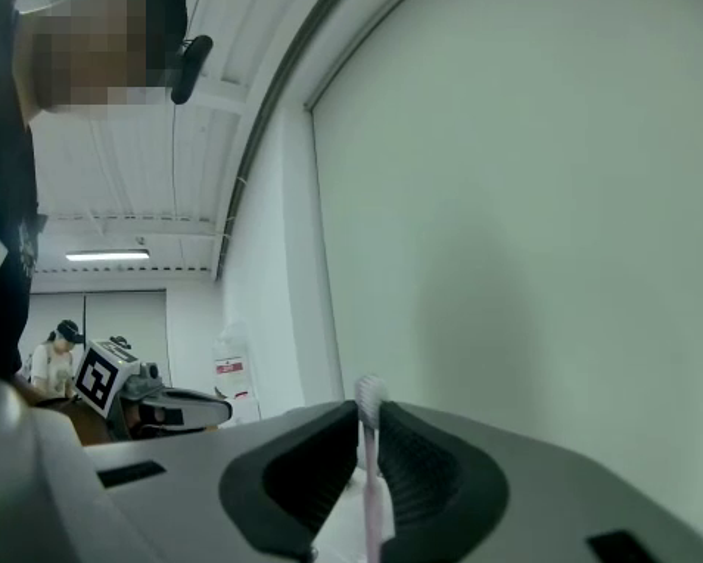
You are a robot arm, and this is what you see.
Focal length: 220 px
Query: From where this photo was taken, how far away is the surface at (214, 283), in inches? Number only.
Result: 153.7
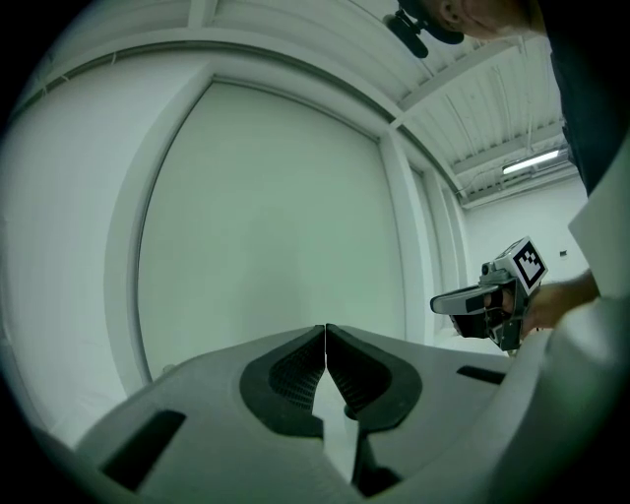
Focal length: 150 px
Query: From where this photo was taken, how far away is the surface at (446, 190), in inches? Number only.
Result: 82.2
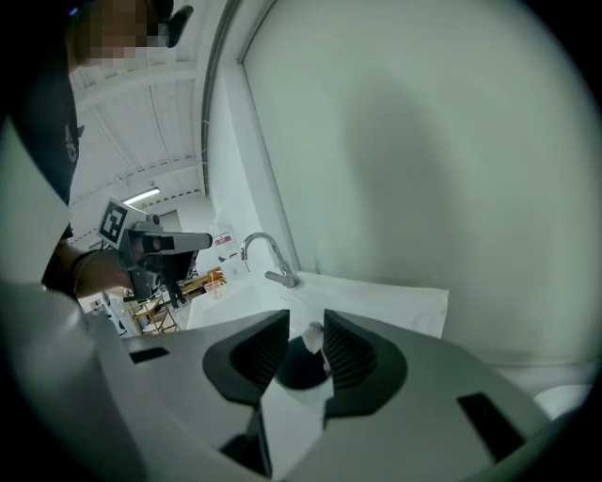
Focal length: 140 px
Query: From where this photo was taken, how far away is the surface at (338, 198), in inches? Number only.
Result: 19.6
